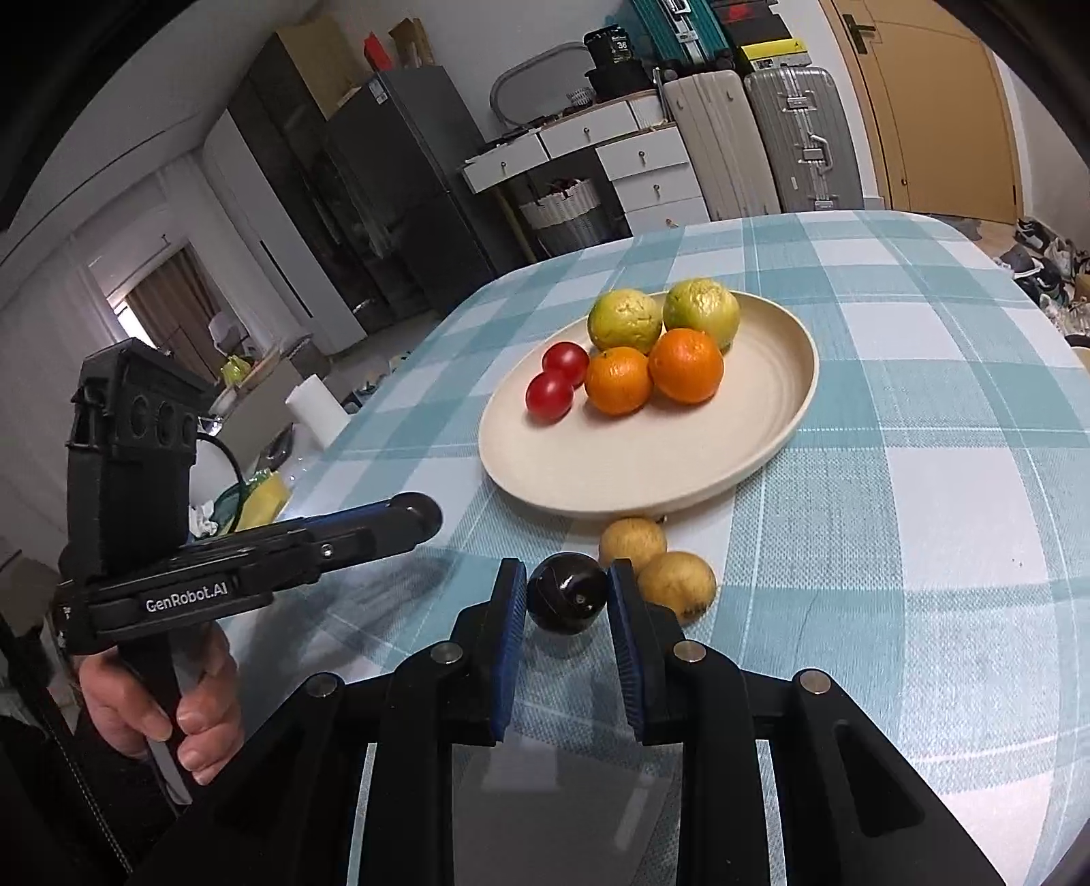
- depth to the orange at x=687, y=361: 19.9 cm
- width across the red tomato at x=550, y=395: 3.0 cm
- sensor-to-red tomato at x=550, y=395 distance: 24.8 cm
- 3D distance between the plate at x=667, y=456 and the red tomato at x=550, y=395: 8.4 cm
